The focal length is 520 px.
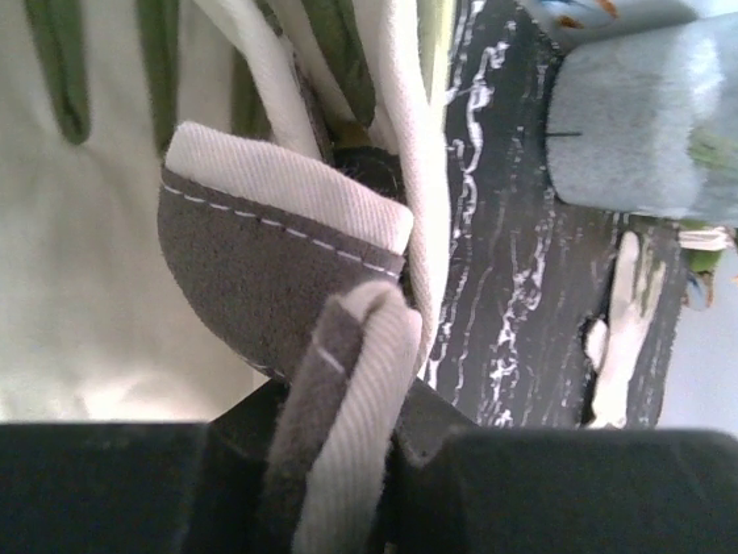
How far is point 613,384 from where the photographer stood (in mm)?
643

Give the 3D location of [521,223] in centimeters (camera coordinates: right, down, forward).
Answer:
(12.6, -4.5, 43.1)

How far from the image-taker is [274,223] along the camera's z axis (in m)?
0.090

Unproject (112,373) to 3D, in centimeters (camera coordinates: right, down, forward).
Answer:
(-9.1, 3.4, 18.0)

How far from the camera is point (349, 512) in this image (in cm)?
6.3

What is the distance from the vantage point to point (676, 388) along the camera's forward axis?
3.092 feet

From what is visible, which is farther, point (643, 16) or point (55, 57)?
point (643, 16)

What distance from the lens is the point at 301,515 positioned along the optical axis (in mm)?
57

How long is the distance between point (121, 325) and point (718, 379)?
3.342ft

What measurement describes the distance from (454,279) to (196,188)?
11.70 inches

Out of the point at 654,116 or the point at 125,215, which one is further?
the point at 654,116

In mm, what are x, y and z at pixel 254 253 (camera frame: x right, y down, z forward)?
(-20, -4, 92)

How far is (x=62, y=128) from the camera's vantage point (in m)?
0.155

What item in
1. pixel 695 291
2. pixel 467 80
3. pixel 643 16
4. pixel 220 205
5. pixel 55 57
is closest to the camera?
pixel 220 205

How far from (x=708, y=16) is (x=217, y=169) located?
0.462m

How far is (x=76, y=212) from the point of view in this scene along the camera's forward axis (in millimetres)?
162

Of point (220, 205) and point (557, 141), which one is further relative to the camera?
point (557, 141)

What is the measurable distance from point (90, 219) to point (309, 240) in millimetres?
112

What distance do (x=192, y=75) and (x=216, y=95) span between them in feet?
0.034

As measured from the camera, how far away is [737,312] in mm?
906

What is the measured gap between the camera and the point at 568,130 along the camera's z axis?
1.374ft

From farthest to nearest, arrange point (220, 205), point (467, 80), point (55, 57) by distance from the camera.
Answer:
1. point (467, 80)
2. point (55, 57)
3. point (220, 205)

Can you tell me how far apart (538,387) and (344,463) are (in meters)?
0.488
